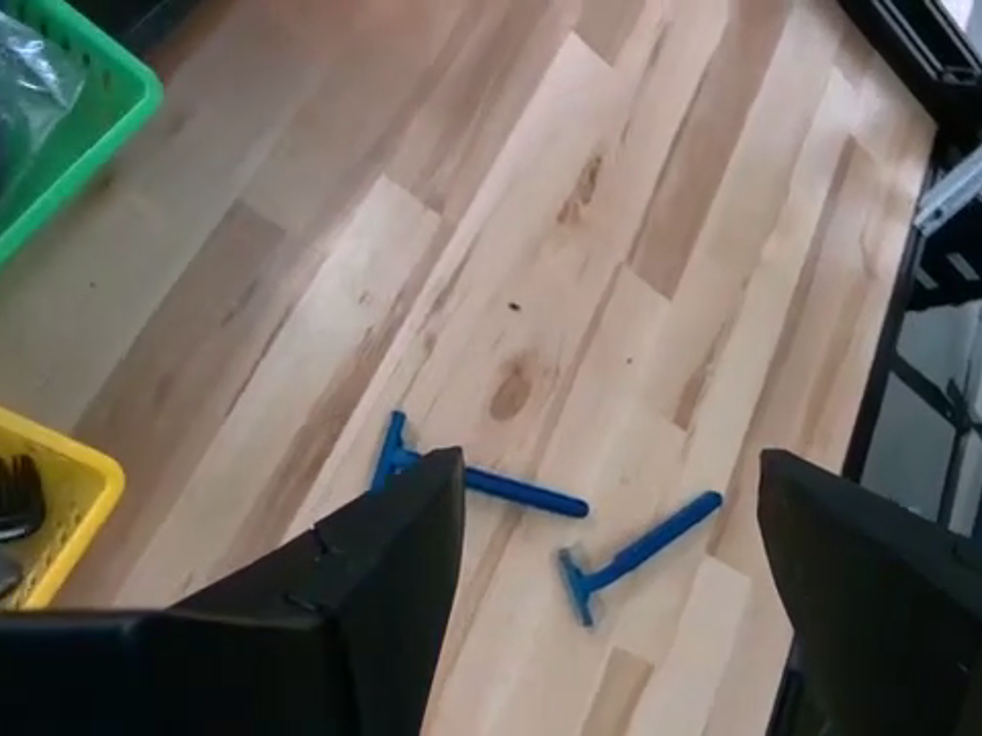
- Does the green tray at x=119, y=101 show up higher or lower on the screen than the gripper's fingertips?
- higher
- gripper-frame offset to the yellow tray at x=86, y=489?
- 0.158 m left / 0.050 m down / 0.086 m forward
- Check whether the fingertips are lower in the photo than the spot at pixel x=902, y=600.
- no
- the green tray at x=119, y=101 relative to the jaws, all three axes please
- 0.156 m left / 0.066 m up / 0.142 m forward
